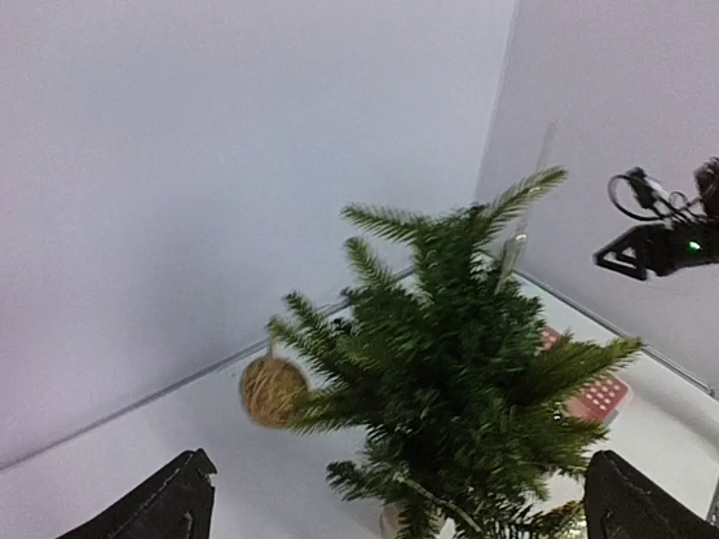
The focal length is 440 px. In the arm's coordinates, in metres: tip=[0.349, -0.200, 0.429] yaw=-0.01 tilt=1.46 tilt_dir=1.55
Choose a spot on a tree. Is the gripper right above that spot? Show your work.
Tree: at (453, 367)
Going straight down, the gripper lands: below the picture
Error right in the picture ≈ 0.044 m
Error up in the picture ≈ 0.132 m
Picture right, in the arm's axes = (cos(yaw), sin(yaw)) = (cos(-0.01), sin(-0.01)) = (1.000, -0.010)
Picture up, in the arm's axes = (-sin(yaw), cos(yaw)) = (0.010, 1.000)
Move = error right × picture right + error up × picture up = 0.044 × (1.000, -0.010) + 0.132 × (0.010, 1.000) = (0.045, 0.132) m
New position = tip + move = (0.349, -0.200) + (0.045, 0.132) = (0.394, -0.068) m
Distance to move = √(0.045² + 0.132²) = 0.139 m
Lined up (within 0.02 m)? 0.139 ≥ 0.02, so no
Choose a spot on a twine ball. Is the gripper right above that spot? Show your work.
Twine ball: at (273, 391)
Going straight down, the gripper lands: below the picture
Error right in the picture ≈ -0.069 m
Error up in the picture ≈ 0.142 m
Picture right, in the arm's axes = (cos(yaw), sin(yaw)) = (cos(-0.01), sin(-0.01)) = (1.000, -0.010)
Picture up, in the arm's axes = (-sin(yaw), cos(yaw)) = (0.010, 1.000)
Move = error right × picture right + error up × picture up = -0.069 × (1.000, -0.010) + 0.142 × (0.010, 1.000) = (-0.068, 0.143) m
New position = tip + move = (0.349, -0.200) + (-0.068, 0.143) = (0.281, -0.057) m
Distance to move = √((-0.068)² + 0.143²) = 0.158 m
Lined up (within 0.02 m)? 0.158 ≥ 0.02, so no
